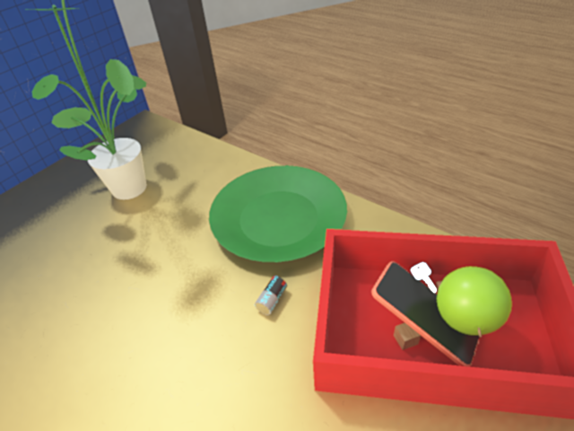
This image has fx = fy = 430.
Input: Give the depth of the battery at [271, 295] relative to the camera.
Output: approximately 593 mm
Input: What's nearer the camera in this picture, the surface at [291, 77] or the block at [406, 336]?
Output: the block at [406, 336]
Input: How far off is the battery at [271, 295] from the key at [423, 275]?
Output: approximately 206 mm
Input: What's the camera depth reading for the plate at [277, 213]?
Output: approximately 740 mm
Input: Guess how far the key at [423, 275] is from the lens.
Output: approximately 560 mm
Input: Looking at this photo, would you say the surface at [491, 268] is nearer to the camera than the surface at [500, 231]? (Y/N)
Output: Y
